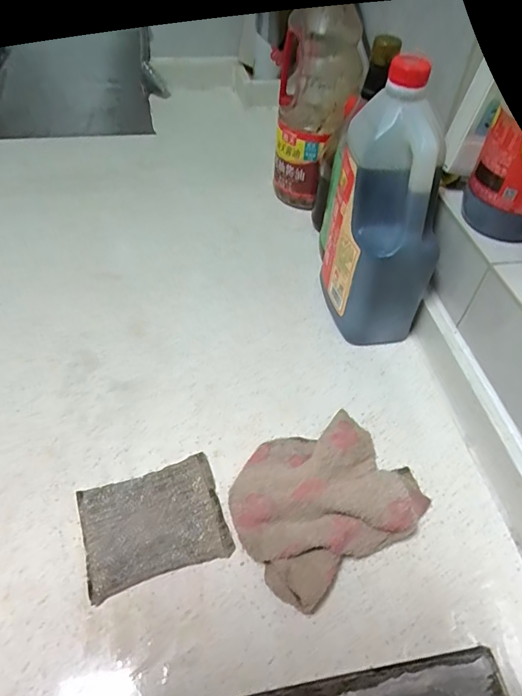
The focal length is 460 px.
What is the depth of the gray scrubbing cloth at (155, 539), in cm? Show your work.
Endpoints: (85, 550), (221, 507)
Physical size ≈ 12.1 cm
Size in pixels = √((221 − 85)² + (550 − 507)²) = 143 px
Depth = focal length × physical size / size in pixels = 460 × 12.1 / 143 = 38.9 cm
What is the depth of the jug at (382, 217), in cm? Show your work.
Endpoints: (419, 55), (364, 345)
Physical size ≈ 30.7 cm
Size in pixels = √((419 − 364)² + (345 − 55)²) = 295 px
Depth = focal length × physical size / size in pixels = 460 × 30.7 / 295 = 47.9 cm
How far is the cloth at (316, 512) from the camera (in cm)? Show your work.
Endpoints: (265, 583), (408, 468)
Physical size ≈ 15.9 cm
Size in pixels = √((408 − 265)² + (583 − 468)²) = 184 px
Depth = focal length × physical size / size in pixels = 460 × 15.9 / 184 = 39.8 cm
